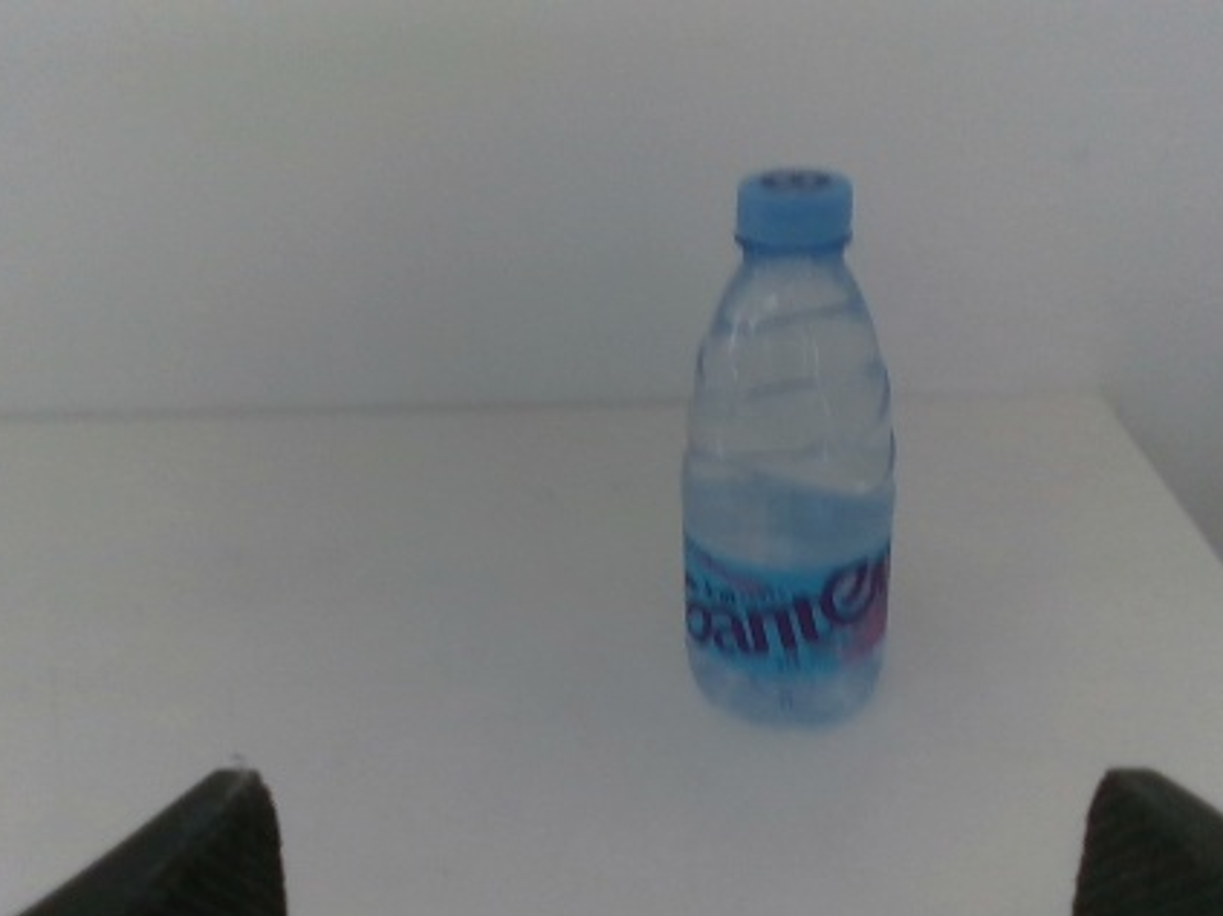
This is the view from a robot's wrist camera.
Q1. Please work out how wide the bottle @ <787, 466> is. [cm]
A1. 6.1 cm

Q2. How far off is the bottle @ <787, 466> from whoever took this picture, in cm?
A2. 37.5 cm

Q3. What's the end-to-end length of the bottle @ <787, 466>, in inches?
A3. 6.6 in

